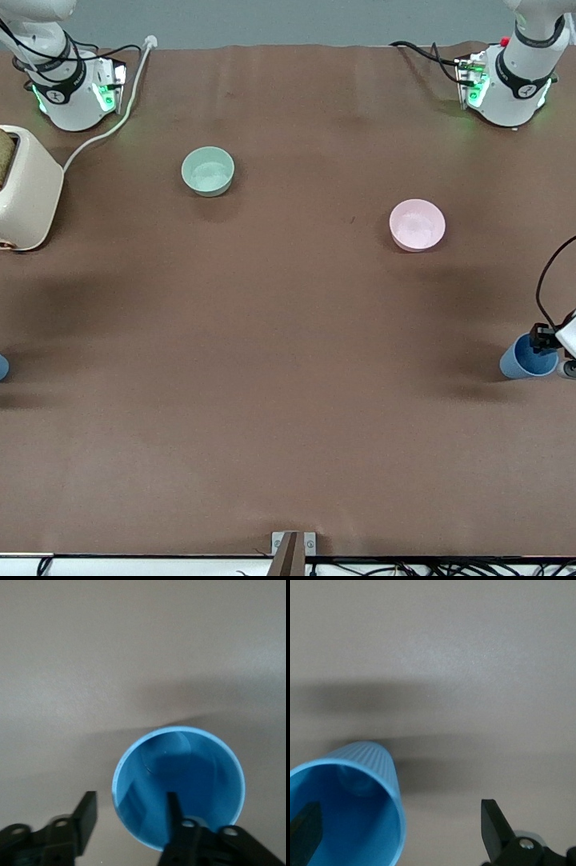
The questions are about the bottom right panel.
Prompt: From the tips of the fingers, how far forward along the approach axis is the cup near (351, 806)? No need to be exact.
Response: 0.07 metres

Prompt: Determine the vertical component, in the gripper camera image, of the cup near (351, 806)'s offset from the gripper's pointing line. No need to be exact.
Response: down 0.03 metres

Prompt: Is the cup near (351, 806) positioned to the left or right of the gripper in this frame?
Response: left

